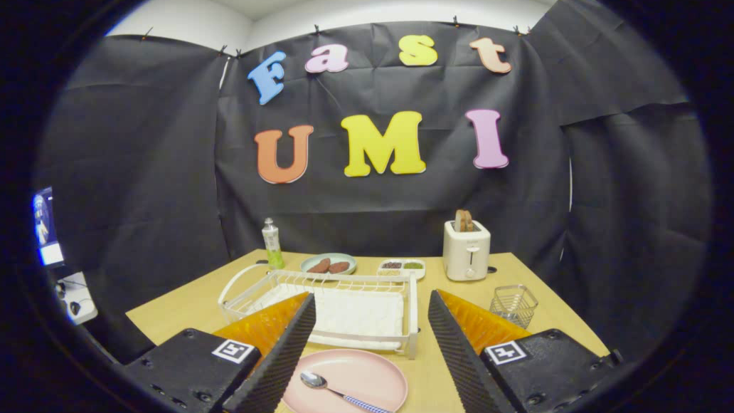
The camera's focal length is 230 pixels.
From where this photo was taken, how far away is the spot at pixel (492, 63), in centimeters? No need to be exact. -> 74 centimeters
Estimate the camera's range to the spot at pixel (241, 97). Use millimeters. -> 940 millimeters
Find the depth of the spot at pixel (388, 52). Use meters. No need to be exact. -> 0.82 meters
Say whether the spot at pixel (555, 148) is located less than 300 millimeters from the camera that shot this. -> No
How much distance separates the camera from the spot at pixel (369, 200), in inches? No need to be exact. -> 36 inches
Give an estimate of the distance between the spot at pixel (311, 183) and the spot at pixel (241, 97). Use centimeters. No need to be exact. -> 70 centimeters
